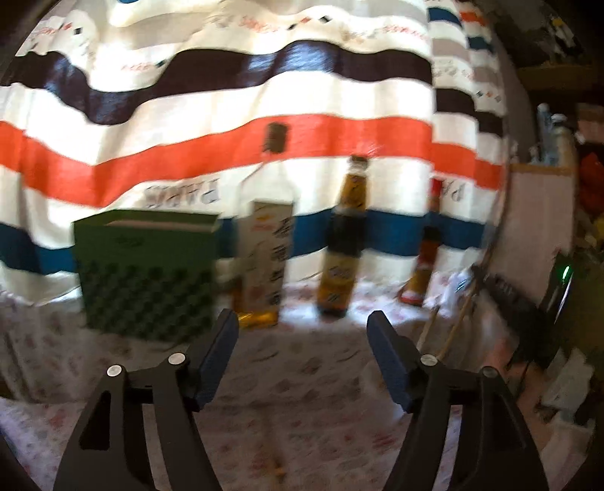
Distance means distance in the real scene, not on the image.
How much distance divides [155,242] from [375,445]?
0.384 metres

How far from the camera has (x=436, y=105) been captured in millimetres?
335

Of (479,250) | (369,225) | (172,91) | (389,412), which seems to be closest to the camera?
(172,91)

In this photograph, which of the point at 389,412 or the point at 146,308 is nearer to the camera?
the point at 146,308

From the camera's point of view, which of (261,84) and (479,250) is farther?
(479,250)

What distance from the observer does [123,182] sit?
0.767 ft

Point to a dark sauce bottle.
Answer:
(342, 242)

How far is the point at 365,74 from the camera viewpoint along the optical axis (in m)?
0.270

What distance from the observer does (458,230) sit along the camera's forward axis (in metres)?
0.372

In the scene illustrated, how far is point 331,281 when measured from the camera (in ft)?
1.096

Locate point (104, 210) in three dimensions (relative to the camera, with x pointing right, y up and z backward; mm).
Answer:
(-266, 58, -228)

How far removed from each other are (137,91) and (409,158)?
0.411 m

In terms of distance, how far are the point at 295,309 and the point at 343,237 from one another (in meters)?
0.132

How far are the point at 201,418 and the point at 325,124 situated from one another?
0.457 m

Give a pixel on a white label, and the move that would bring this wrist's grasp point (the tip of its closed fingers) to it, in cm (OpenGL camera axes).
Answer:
[264,257], offset (-4.1, 2.9, -13.4)

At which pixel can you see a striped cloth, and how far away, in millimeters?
(227, 94), 252 millimeters

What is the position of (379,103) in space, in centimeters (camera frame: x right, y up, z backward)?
(11.7, 22.0, -27.8)

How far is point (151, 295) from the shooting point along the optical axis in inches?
7.81

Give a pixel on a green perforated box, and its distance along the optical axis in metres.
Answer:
(145, 272), 0.191 metres

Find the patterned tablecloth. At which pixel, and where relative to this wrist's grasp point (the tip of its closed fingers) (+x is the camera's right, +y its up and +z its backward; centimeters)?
[321,408], offset (3.4, -22.1, -18.8)

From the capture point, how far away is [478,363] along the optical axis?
1.186 feet

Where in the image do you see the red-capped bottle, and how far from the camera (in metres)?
[425, 257], 0.389 metres

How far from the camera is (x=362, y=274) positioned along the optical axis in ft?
1.148
